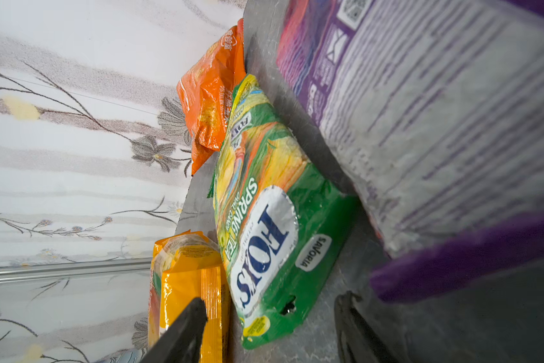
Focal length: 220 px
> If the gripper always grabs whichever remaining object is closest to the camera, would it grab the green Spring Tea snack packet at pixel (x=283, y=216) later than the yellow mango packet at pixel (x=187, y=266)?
no
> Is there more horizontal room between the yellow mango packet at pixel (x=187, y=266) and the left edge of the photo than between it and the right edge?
no
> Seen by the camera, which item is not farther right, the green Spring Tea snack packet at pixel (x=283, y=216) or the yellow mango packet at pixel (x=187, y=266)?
the yellow mango packet
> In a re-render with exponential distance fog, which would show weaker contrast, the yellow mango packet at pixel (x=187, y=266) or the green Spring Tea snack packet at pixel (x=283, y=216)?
the yellow mango packet
